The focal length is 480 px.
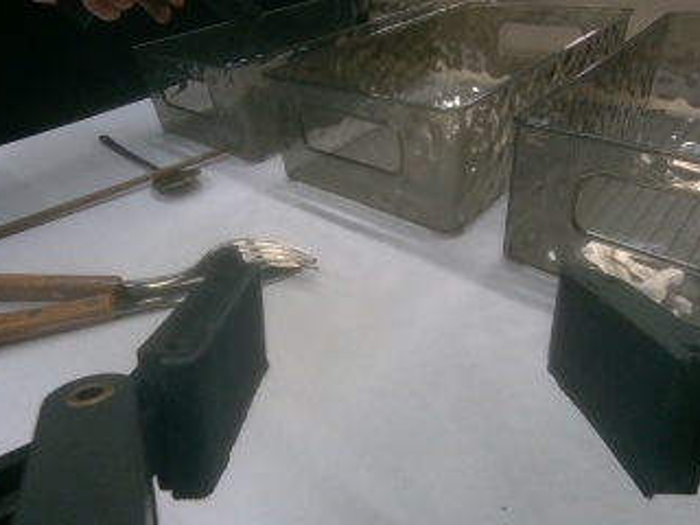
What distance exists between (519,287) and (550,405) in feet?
0.232

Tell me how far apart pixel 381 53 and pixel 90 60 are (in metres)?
0.390

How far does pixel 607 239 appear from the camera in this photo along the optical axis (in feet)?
0.685

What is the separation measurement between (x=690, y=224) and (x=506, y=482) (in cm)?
18.9

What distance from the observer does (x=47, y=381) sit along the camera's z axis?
21.9 cm

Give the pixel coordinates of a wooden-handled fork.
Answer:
(263, 257)

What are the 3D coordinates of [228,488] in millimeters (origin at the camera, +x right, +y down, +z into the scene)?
(-43, 80, 169)

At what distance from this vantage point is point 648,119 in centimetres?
37.9

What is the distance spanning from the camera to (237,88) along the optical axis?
1.155ft

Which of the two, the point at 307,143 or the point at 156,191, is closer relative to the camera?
the point at 307,143

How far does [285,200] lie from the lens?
1.099 ft

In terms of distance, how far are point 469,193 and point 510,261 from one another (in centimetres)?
4.5

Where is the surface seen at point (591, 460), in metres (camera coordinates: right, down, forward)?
(0.085, 0.069, 0.163)

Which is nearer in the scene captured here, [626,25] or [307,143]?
[307,143]

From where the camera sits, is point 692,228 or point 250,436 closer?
point 250,436

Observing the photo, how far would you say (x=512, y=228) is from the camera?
24.0 centimetres

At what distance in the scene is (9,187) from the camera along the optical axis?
0.395 meters

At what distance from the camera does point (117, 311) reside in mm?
246
